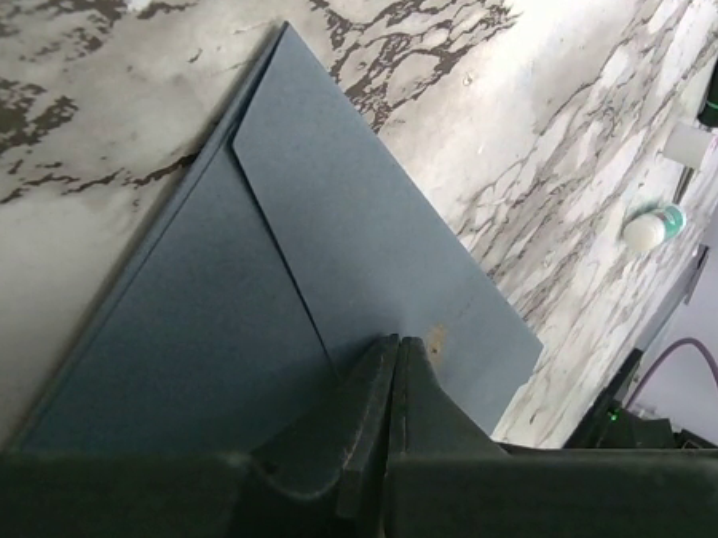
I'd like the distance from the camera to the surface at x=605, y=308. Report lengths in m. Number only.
0.38
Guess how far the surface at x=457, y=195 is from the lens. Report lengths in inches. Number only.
6
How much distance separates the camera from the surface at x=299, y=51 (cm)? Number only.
9
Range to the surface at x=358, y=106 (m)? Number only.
0.11
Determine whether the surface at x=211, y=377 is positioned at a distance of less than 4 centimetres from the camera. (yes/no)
No.
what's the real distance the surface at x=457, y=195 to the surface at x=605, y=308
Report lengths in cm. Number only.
27
